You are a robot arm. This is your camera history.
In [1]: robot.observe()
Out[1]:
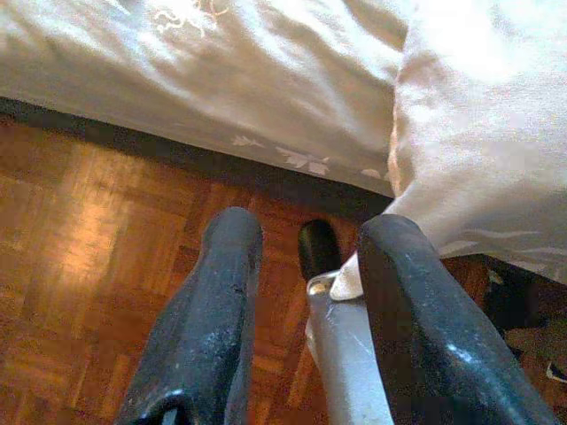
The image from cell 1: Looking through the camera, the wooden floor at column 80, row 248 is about 0.698 m away.
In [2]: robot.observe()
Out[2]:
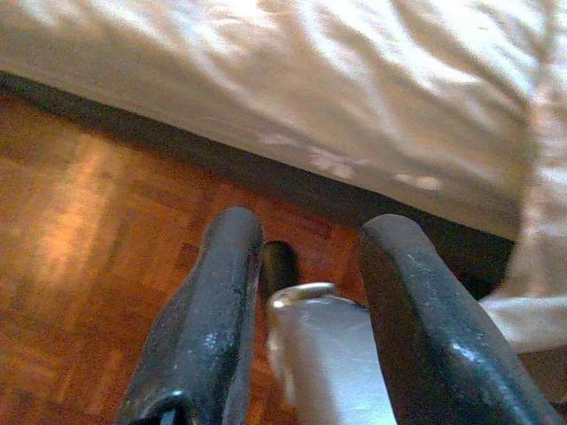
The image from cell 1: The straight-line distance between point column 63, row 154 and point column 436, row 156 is 0.720 m.
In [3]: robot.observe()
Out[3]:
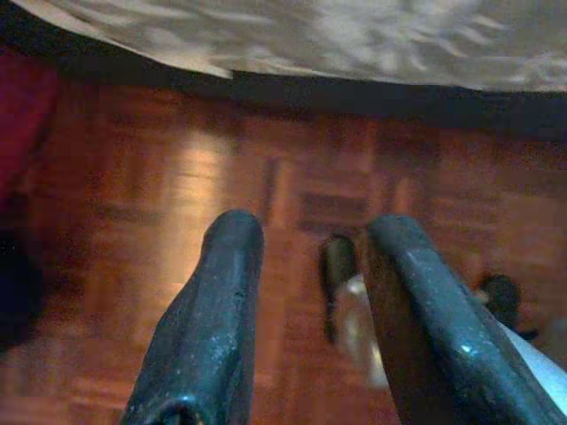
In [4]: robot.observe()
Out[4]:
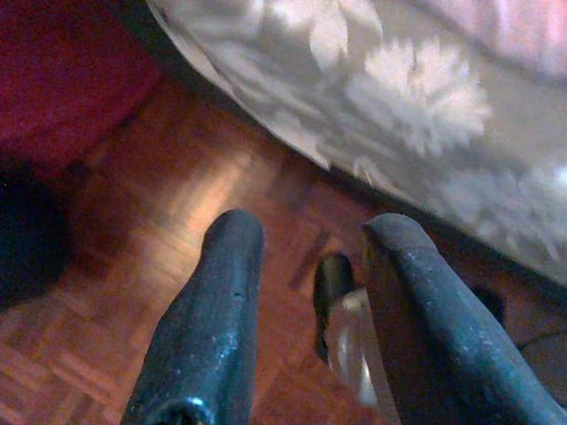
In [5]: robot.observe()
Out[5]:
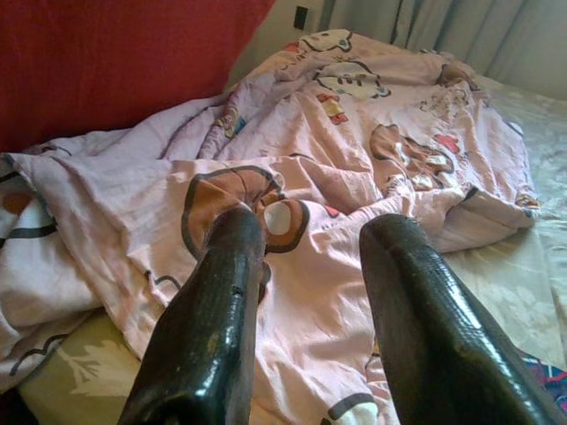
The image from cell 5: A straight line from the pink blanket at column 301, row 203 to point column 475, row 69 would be 1.229 m long.
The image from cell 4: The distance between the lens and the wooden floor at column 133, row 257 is 0.688 m.
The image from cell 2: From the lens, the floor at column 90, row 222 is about 0.661 m away.
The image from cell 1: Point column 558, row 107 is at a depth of 0.143 m.
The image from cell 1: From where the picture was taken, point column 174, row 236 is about 0.689 m away.
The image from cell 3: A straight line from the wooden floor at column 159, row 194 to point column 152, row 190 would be 0.017 m long.
